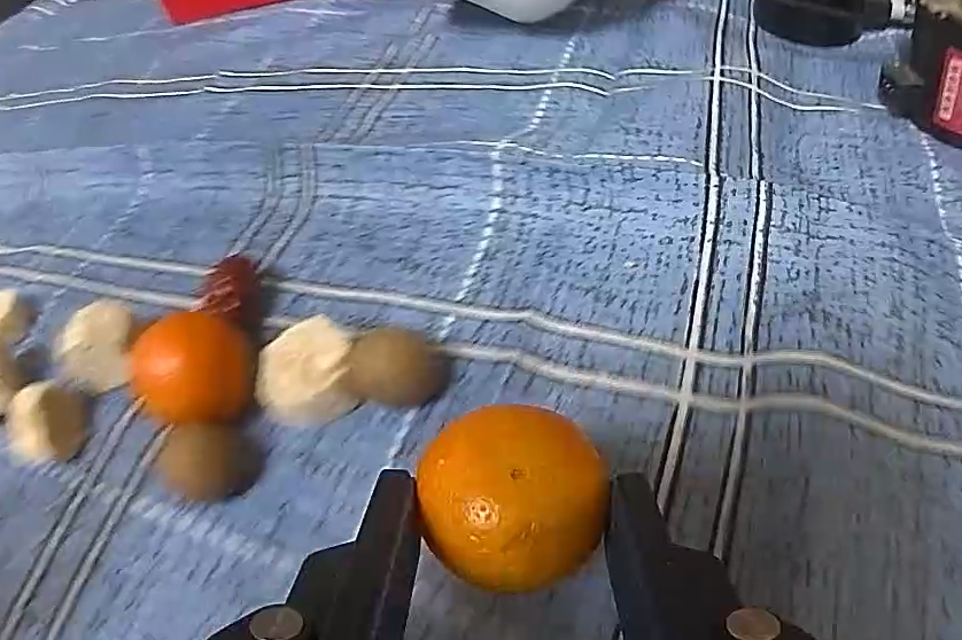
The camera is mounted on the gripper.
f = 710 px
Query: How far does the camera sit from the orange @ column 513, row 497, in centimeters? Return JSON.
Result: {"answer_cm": 10.7}
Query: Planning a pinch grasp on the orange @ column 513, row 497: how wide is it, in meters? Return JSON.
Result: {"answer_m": 0.031}
